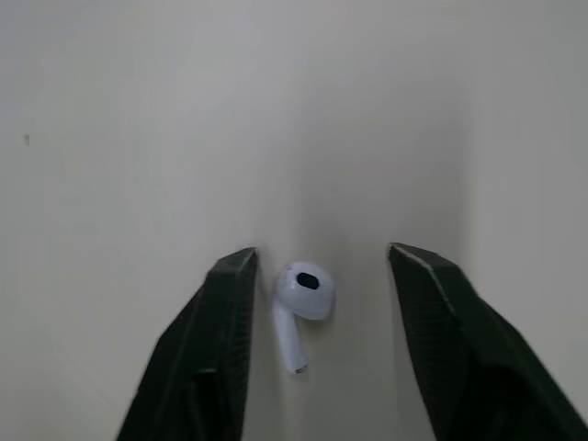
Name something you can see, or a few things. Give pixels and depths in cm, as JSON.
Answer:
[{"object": "earbud", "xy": [302, 298], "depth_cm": 9.4}]

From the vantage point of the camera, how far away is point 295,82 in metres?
0.10

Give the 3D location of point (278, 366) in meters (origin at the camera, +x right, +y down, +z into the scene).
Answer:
(-0.005, 0.042, 0.103)

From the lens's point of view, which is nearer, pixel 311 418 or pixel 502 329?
pixel 502 329

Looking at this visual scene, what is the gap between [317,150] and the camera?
100 mm

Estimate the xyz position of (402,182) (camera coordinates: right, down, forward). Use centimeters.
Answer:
(3.0, -1.1, 10.1)

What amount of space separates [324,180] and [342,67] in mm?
31

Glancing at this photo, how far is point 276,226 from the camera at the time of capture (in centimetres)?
10.1

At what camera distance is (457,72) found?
0.323 ft

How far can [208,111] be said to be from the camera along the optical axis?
99mm

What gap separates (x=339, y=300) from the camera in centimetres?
10.3

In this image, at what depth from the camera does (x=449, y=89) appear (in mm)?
99

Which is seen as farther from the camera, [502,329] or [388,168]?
[388,168]

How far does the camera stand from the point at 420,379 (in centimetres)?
8.6

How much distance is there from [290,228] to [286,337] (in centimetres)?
3.0

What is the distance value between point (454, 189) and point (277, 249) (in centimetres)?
5.3

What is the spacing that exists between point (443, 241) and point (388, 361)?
3.8cm
